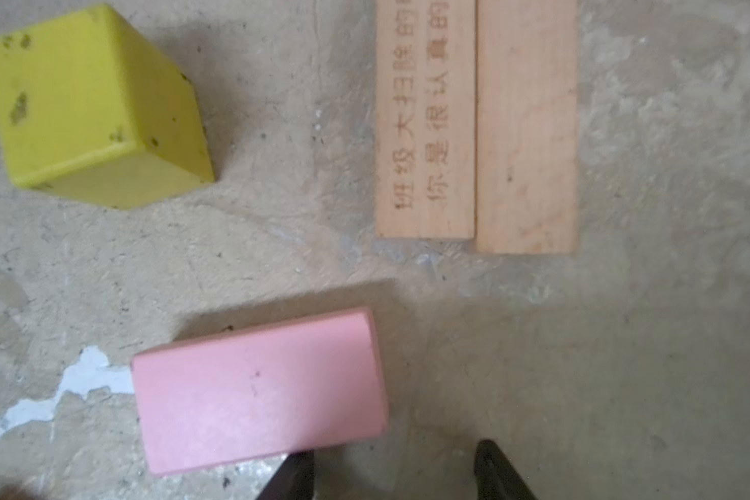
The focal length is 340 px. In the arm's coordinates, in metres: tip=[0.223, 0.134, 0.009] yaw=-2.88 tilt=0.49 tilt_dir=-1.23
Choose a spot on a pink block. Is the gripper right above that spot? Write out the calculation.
Pink block: pixel (281, 388)
Spot straight below the gripper: (390, 456)
Gap right in the picture ≈ -0.025 m
Gap up in the picture ≈ 0.022 m
Picture right, in the arm's axes = (cos(yaw), sin(yaw)) = (cos(-2.88), sin(-2.88)) = (-0.966, -0.259)
Picture up, in the arm's axes = (-sin(yaw), cos(yaw)) = (0.259, -0.966)
Move = gap right × picture right + gap up × picture up = -0.025 × (-0.966, -0.259) + 0.022 × (0.259, -0.966) = (0.030, -0.015) m
Goal = tip + move = (0.223, 0.134) + (0.030, -0.015) = (0.253, 0.119) m
Length of the move = √(0.030² + (-0.015)²) = 0.034 m
Lined up (within 0.02 m)? 0.034 ≥ 0.02, so no
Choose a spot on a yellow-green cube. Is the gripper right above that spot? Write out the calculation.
Yellow-green cube: pixel (96, 111)
Spot straight below the gripper: (390, 456)
Gap right in the picture ≈ -0.058 m
Gap up in the picture ≈ 0.080 m
Picture right, in the arm's axes = (cos(yaw), sin(yaw)) = (cos(-2.88), sin(-2.88)) = (-0.966, -0.259)
Picture up, in the arm's axes = (-sin(yaw), cos(yaw)) = (0.259, -0.966)
Move = gap right × picture right + gap up × picture up = -0.058 × (-0.966, -0.259) + 0.080 × (0.259, -0.966) = (0.077, -0.062) m
Goal = tip + move = (0.223, 0.134) + (0.077, -0.062) = (0.300, 0.072) m
Length of the move = √(0.077² + (-0.062)²) = 0.099 m
Lined up (within 0.02 m)? 0.099 ≥ 0.02, so no
